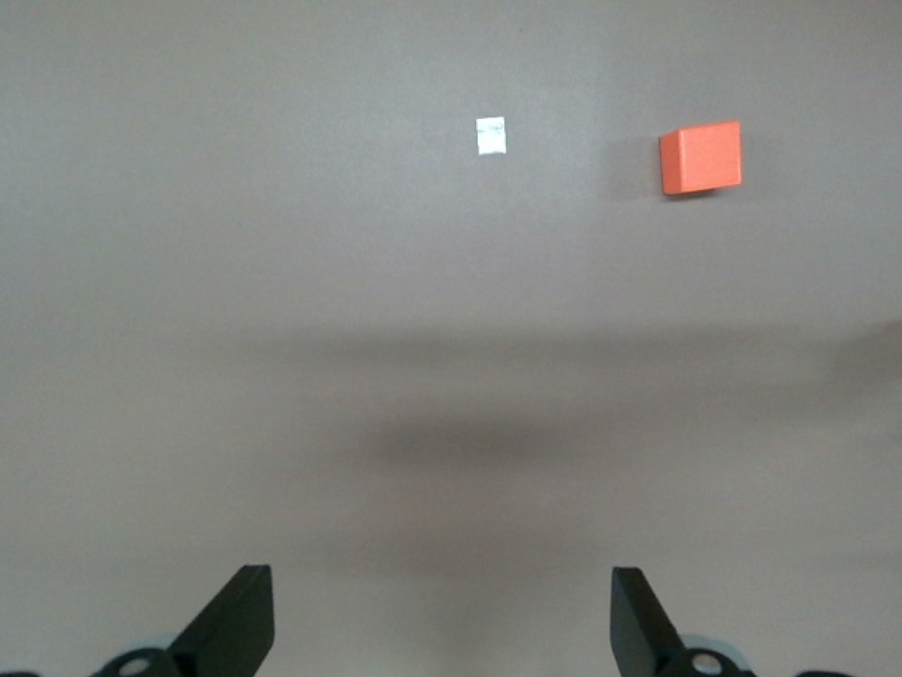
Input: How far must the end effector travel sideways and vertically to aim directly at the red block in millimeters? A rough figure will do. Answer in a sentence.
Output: Slide 189 millimeters right and 202 millimeters up.
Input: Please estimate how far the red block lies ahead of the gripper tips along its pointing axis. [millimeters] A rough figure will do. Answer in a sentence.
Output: That'd be 318 millimeters.
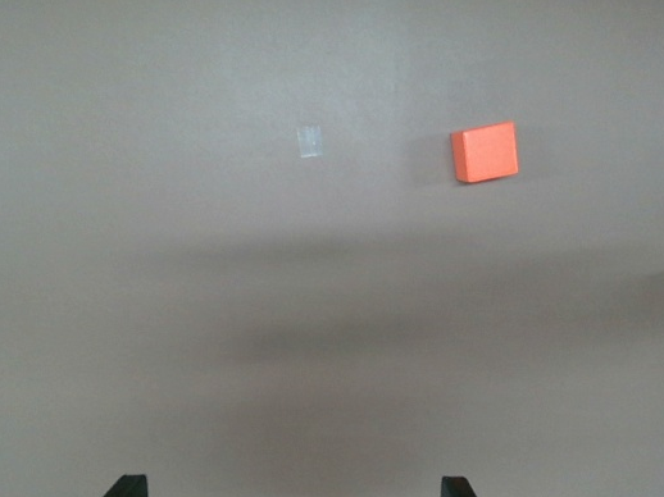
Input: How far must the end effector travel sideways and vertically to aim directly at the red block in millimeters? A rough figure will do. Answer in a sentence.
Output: Slide 165 millimeters right and 182 millimeters up.
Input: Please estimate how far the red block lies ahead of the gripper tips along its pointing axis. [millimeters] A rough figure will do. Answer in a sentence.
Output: That'd be 335 millimeters.
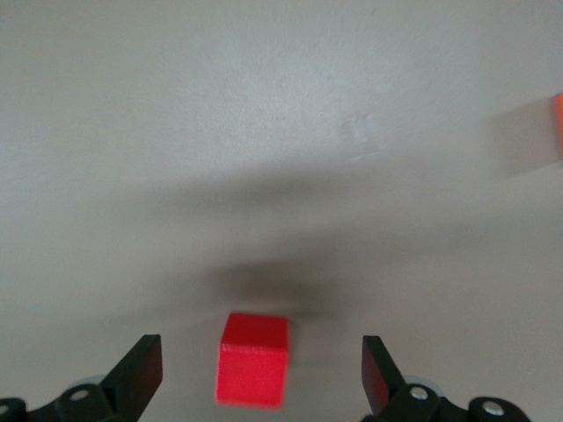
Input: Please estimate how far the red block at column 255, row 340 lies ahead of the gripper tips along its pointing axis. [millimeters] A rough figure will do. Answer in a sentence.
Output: That'd be 87 millimeters.
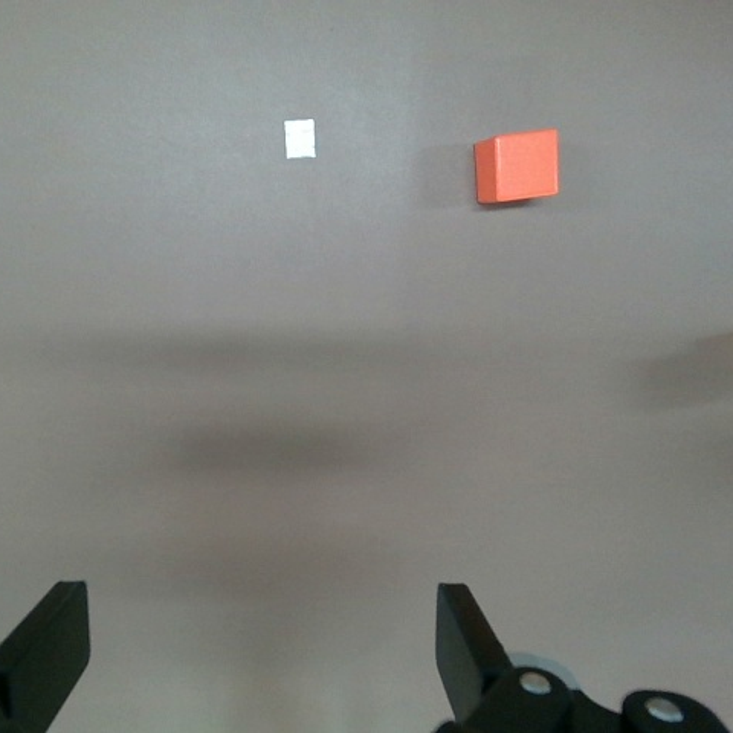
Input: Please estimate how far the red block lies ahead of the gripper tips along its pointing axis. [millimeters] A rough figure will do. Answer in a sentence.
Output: That'd be 315 millimeters.
